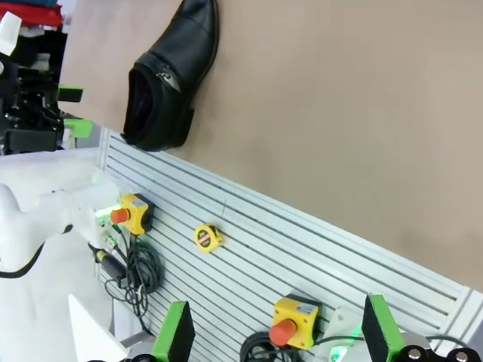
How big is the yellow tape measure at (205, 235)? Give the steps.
Actual size ≈ 5.8 cm
Edge pixels: (200, 226), (214, 248)
Size in pixels = √((214 - 200)² + (248 - 226)²) = 26 px
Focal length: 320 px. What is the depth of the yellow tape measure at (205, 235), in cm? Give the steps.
Depth = focal length · actual size / size in pixels = 320 · 5.8 / 26 = 71.4 cm
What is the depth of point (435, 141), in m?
0.314
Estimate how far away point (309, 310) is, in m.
0.547
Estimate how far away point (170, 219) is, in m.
0.761
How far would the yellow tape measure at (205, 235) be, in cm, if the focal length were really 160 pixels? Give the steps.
Depth = focal length · actual size / size in pixels = 160 · 5.8 / 26 = 35.7 cm
